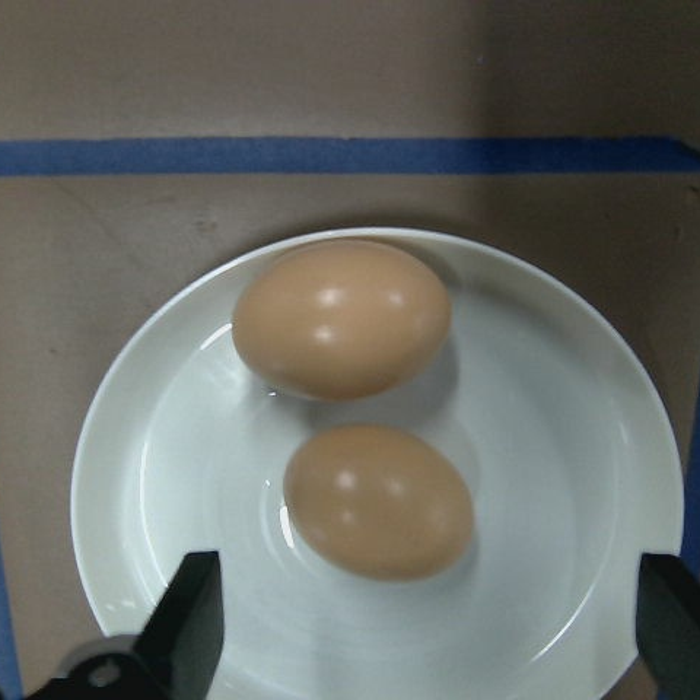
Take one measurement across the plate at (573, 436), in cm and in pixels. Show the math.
Actual span ≈ 17.6 cm
Edges: (75, 463), (680, 463)
Span in the image = 680 - 75 = 605 px
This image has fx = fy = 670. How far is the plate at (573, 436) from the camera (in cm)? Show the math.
Depth = focal length · actual span / span in the image = 670 · 17.6 / 605 = 19.5 cm
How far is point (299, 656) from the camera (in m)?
0.233
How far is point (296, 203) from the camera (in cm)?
19.6
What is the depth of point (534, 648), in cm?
22.9
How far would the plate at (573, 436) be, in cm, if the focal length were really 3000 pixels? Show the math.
Depth = focal length · actual span / span in the image = 3000 · 17.6 / 605 = 87.3 cm
